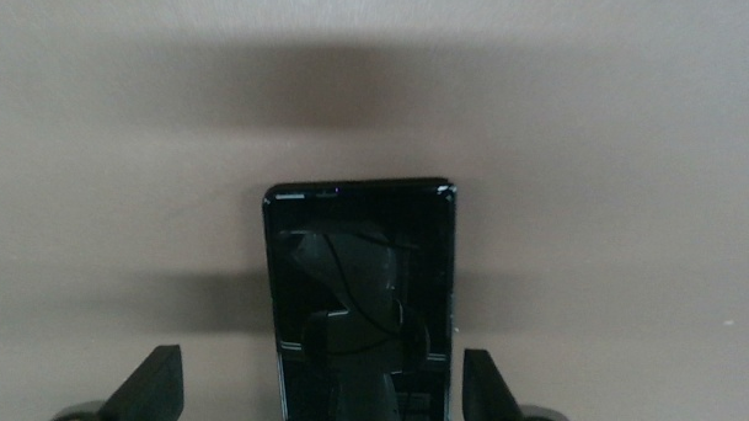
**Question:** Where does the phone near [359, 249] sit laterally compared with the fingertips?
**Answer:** In the left-right direction, the phone is displaced from the claw by 1cm right.

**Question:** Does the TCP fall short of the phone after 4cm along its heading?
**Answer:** no

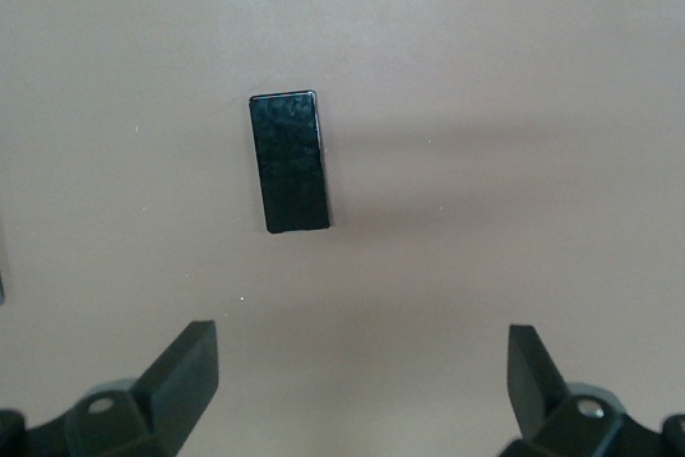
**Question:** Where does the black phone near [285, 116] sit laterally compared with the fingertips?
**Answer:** In the left-right direction, the black phone near [285, 116] is displaced from the claw by 11cm left.

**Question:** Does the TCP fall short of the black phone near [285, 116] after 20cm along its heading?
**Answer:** yes

